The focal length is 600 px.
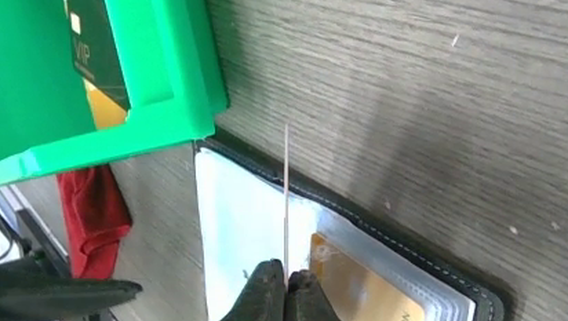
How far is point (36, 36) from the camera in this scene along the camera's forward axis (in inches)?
13.58

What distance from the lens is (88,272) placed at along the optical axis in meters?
0.43

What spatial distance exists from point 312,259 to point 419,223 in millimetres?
43

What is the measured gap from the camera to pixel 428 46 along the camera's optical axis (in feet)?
0.54

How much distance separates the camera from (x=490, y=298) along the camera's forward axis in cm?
15.9

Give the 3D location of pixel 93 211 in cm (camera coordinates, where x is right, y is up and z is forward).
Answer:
(-11.9, -3.2, 37.5)

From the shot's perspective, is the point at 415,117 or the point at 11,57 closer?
the point at 415,117

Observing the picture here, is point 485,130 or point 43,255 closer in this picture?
point 485,130

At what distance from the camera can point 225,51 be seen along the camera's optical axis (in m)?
0.25

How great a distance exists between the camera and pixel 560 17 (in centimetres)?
13.2

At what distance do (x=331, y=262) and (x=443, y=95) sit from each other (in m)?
0.07

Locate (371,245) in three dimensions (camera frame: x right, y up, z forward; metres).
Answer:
(0.028, -0.027, 0.187)

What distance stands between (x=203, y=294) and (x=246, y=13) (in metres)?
0.15

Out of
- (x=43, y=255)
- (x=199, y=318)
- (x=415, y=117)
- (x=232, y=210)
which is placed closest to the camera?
(x=415, y=117)

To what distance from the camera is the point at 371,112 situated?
0.607ft

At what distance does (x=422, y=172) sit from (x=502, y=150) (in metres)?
0.03

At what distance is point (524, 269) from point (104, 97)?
0.21 m

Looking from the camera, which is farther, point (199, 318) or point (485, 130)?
point (199, 318)

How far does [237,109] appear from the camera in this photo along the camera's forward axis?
248mm

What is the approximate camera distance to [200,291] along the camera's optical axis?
316mm

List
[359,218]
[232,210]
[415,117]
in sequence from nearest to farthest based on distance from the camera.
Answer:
[415,117], [359,218], [232,210]

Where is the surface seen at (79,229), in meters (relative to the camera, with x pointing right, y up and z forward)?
(-0.135, -0.046, 0.395)
